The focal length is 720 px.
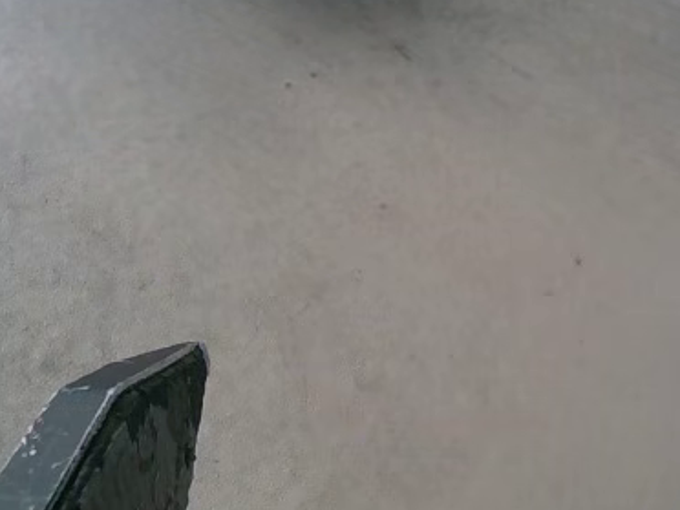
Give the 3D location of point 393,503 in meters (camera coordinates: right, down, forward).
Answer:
(0.011, 0.053, 0.150)

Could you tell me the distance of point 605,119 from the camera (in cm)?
27.4

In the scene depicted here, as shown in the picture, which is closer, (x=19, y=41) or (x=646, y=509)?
(x=646, y=509)

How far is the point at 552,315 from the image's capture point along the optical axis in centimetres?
19.8

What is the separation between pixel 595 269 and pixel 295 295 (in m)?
0.097

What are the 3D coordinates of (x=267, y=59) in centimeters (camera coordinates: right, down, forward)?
(-2.2, -6.0, 23.0)

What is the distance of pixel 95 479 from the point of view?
0.216 ft

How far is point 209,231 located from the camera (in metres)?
0.181

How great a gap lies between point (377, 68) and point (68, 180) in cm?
11.2

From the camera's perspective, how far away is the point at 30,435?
0.228ft

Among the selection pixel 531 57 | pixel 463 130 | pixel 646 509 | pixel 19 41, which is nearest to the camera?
pixel 646 509

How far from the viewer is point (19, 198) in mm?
171

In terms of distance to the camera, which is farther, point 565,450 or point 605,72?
point 605,72

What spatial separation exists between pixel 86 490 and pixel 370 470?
97mm

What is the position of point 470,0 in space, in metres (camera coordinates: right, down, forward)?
(0.053, -0.103, 0.299)

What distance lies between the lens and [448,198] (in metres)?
0.215

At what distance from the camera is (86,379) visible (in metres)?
0.081

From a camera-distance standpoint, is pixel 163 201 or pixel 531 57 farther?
pixel 531 57

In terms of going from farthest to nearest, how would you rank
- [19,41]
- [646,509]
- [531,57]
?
1. [531,57]
2. [19,41]
3. [646,509]

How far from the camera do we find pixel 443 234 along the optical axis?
0.205 metres

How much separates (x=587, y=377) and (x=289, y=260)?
8.5cm

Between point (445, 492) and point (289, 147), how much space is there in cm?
10.5

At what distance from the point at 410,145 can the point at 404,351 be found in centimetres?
7.6
